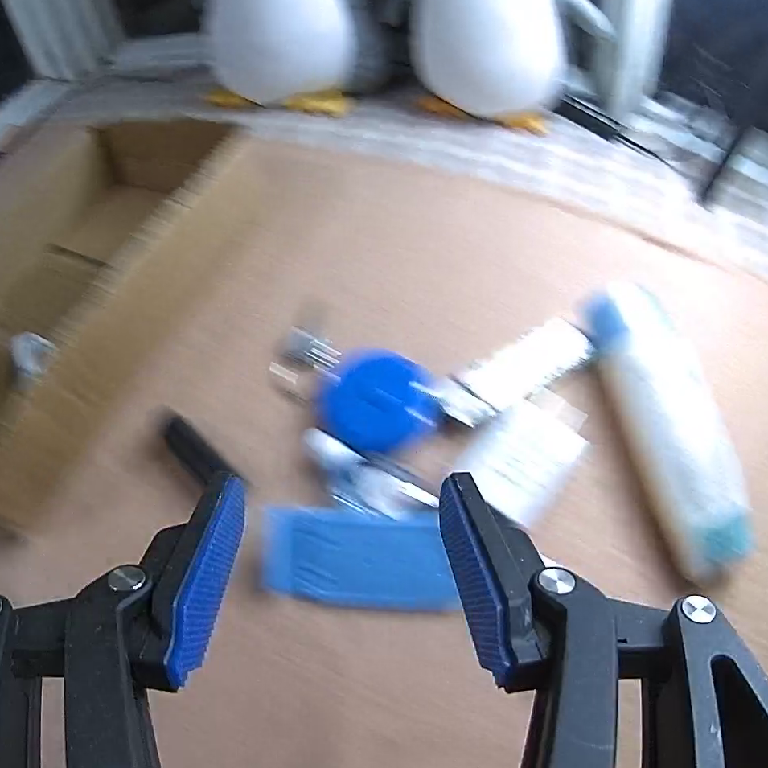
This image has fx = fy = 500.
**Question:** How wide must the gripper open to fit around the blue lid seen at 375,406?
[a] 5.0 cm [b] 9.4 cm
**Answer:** [a]

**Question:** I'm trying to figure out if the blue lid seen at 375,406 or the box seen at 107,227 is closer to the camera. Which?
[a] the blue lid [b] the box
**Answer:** [a]

